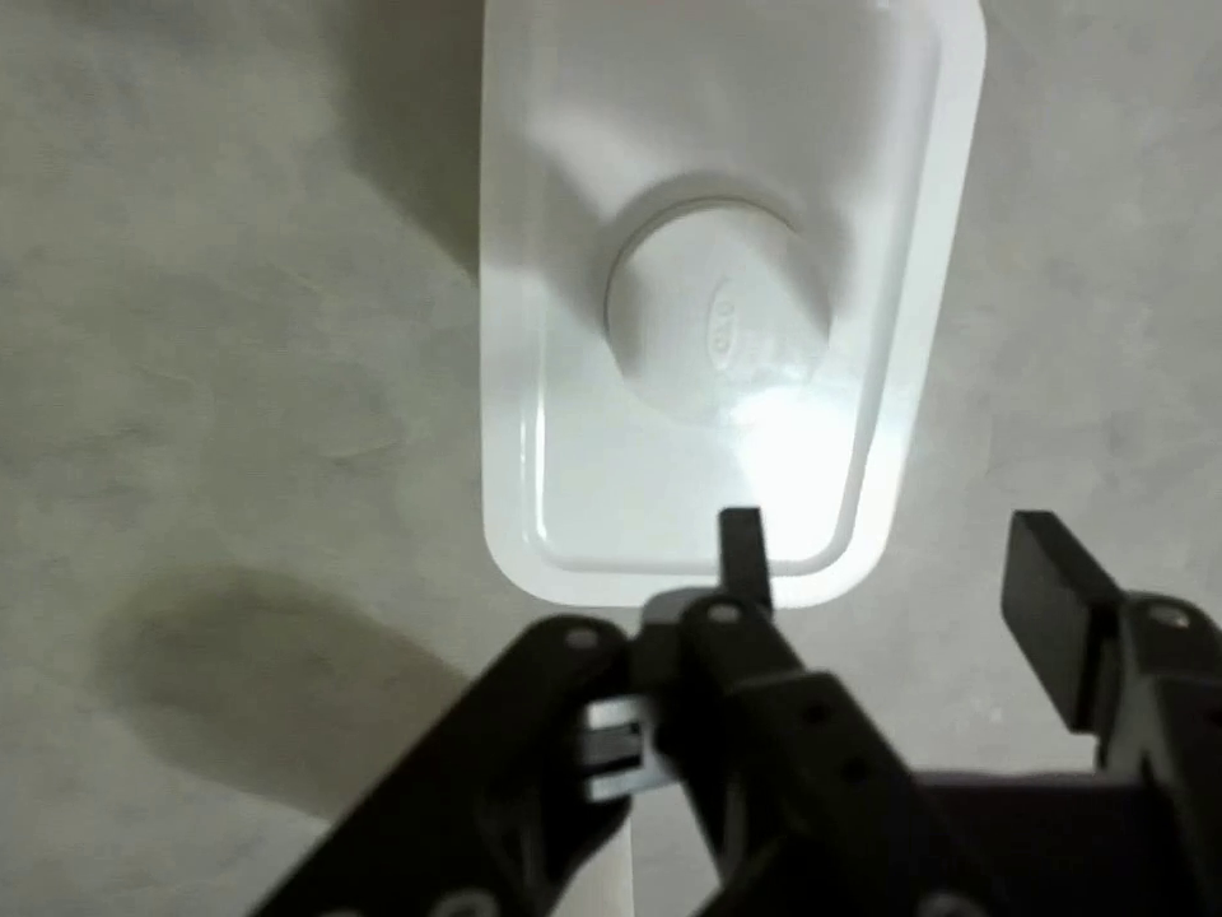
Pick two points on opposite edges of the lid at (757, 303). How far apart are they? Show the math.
Actual size ≈ 10.9 cm
Opposite edges: (480, 303), (940, 303)
Size in the image = 940 - 480 = 460 px
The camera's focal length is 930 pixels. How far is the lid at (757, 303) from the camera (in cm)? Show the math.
Depth = focal length * actual size / size in the image = 930 * 10.9 / 460 = 22.0 cm
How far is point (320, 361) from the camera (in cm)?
37.4
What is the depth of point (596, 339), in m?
0.218
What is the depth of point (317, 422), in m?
0.384
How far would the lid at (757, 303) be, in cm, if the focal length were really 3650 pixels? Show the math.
Depth = focal length * actual size / size in the image = 3650 * 10.9 / 460 = 86.5 cm
